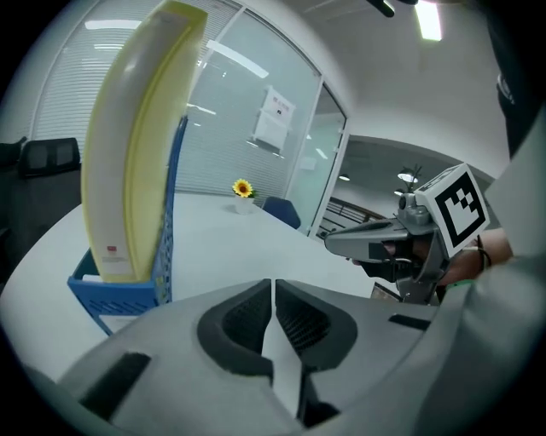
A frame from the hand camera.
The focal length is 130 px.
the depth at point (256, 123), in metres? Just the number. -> 0.877
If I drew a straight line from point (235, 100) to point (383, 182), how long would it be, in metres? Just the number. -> 4.226
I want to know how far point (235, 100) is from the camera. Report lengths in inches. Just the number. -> 27.6
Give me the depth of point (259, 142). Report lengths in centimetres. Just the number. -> 96.7
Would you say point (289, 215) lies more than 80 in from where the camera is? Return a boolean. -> False
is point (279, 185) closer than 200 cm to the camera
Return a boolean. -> True
